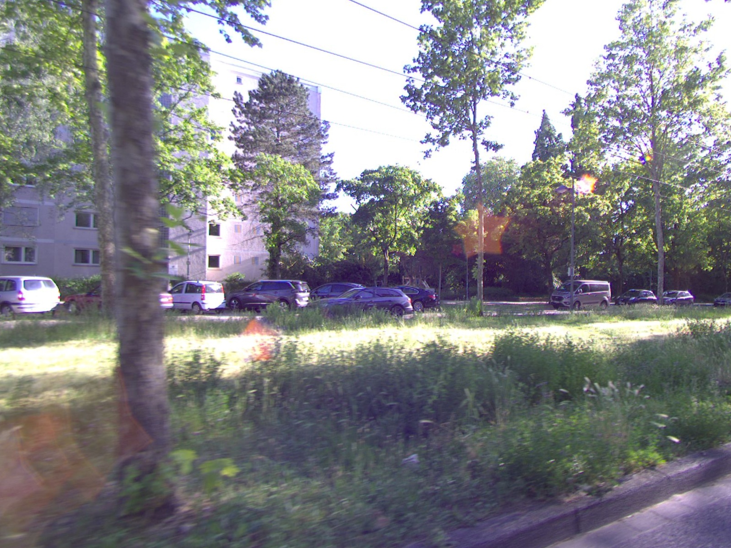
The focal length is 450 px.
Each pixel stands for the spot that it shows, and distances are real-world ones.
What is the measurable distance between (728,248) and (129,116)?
67801mm

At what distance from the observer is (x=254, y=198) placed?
34.9 m

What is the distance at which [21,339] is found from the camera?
9350 mm

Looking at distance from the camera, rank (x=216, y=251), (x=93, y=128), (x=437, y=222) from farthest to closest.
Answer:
(x=216, y=251)
(x=437, y=222)
(x=93, y=128)

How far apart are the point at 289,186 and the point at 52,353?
2207cm

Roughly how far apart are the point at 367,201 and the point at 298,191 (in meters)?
4.95

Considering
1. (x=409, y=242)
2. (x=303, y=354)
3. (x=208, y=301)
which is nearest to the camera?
(x=303, y=354)

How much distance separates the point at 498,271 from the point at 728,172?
21.3 m

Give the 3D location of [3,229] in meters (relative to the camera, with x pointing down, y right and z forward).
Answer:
(-3.09, -26.06, 34.27)

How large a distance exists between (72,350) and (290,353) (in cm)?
572

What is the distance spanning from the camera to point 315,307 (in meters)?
13.7

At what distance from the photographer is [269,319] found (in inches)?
510

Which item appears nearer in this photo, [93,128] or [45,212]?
[93,128]

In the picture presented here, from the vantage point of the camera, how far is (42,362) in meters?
7.14

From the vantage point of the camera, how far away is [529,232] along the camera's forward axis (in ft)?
119

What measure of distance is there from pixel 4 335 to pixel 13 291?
10.6 meters

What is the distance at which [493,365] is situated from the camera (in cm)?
628

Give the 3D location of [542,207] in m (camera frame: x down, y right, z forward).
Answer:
(-4.41, 12.23, 30.54)

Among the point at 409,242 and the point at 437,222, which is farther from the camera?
the point at 409,242

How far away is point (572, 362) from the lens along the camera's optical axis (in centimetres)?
543

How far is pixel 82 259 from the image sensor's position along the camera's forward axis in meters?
36.7

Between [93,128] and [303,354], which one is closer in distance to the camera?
[93,128]

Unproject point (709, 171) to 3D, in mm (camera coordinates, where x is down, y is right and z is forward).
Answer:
(-6734, 23552, 29590)
